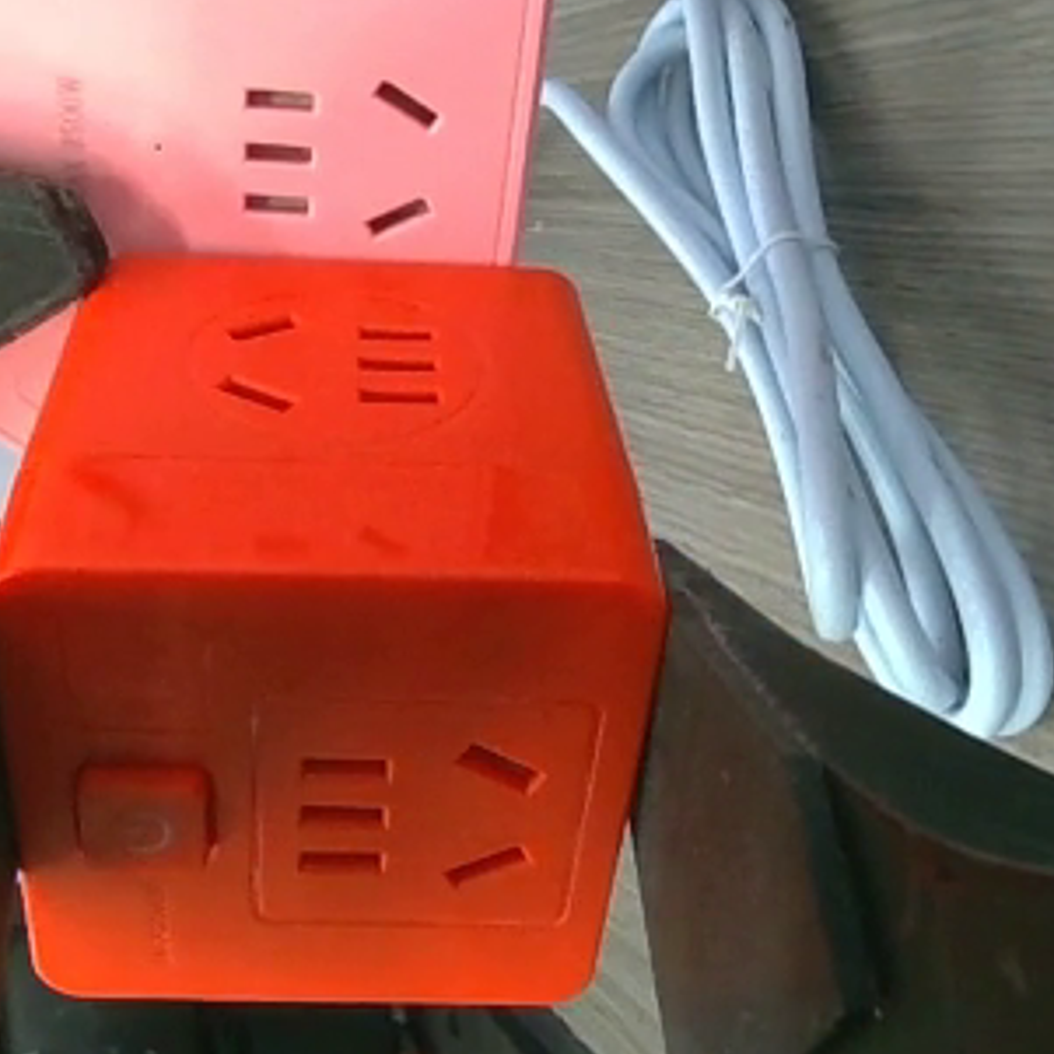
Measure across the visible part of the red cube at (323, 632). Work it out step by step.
True size ≈ 7.8 cm
Endpoints: (323, 260), (323, 1003)
Size in the image = 1003 - 260 = 743 px
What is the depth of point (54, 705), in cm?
11.7
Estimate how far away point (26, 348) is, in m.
0.164
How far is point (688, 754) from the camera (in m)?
0.113
